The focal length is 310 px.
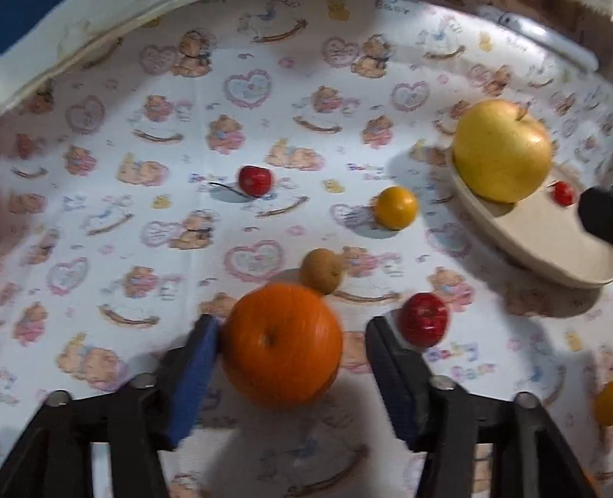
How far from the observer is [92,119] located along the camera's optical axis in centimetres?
18.3

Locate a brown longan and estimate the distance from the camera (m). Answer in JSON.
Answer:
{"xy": [322, 271], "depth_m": 0.154}

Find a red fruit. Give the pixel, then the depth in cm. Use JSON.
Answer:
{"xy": [424, 319], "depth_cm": 13.6}

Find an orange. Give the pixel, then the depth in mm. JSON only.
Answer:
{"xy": [283, 345], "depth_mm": 104}

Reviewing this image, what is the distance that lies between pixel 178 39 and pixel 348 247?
18.4cm

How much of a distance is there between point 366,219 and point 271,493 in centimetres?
17.4

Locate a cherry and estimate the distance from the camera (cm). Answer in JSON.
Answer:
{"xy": [255, 181], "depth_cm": 20.8}

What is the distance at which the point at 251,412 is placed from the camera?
0.395ft

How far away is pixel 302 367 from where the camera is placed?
10.1cm

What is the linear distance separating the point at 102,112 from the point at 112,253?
0.112 meters

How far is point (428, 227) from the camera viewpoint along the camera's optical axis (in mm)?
207

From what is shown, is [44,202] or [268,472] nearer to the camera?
[268,472]

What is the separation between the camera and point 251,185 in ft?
0.683

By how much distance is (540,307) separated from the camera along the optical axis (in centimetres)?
16.0

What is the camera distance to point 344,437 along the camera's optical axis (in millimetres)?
114

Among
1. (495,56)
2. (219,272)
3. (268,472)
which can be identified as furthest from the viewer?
(495,56)

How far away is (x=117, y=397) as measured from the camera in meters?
0.064

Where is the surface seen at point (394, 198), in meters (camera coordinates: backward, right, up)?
(-0.190, 0.056, 0.032)

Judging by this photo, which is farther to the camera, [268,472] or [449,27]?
[449,27]

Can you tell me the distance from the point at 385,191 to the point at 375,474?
6.37 inches

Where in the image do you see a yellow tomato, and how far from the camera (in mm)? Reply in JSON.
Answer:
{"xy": [396, 207], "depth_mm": 188}

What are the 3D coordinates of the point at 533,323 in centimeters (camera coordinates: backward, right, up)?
(-15.2, 14.3, -4.7)
